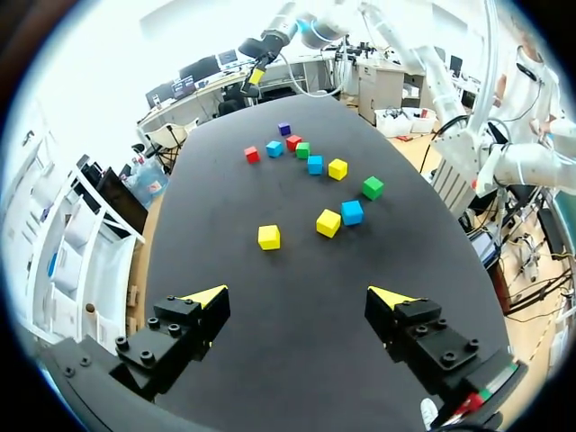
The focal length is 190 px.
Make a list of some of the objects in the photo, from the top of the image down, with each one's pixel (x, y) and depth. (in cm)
1. computer monitor: [164, 91]; 174.9 cm
2. white storage box: [419, 125]; 166.2 cm
3. white storage box: [389, 126]; 162.1 cm
4. purple cube: [284, 129]; 52.6 cm
5. red cube: [292, 140]; 46.4 cm
6. white chair: [166, 141]; 157.7 cm
7. blue cube: [274, 148]; 45.6 cm
8. green cube: [302, 148]; 43.5 cm
9. red cube: [251, 154]; 46.1 cm
10. blue cube: [315, 163]; 39.6 cm
11. yellow cube: [337, 168]; 37.6 cm
12. green cube: [373, 187]; 33.4 cm
13. blue cube: [352, 212]; 30.8 cm
14. yellow cube: [328, 224]; 30.2 cm
15. yellow cube: [269, 238]; 30.1 cm

